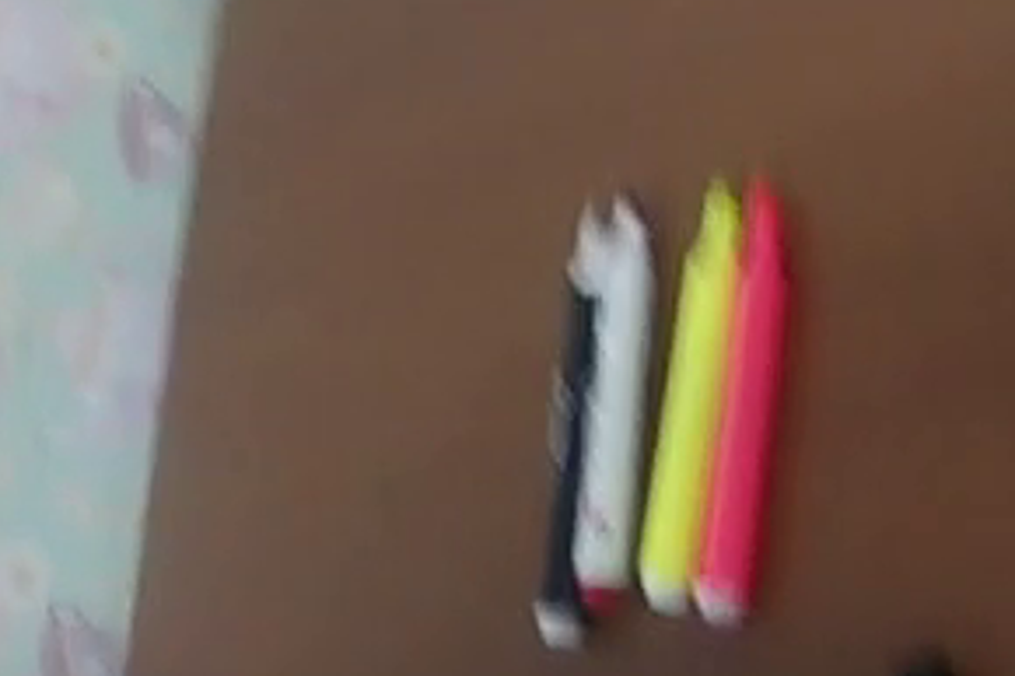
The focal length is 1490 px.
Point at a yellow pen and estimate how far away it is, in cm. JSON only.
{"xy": [684, 464], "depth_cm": 41.8}
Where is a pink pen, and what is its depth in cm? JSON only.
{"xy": [761, 295], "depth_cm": 40.8}
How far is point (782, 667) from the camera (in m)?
0.389
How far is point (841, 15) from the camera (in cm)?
41.3
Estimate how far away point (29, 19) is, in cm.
84.5
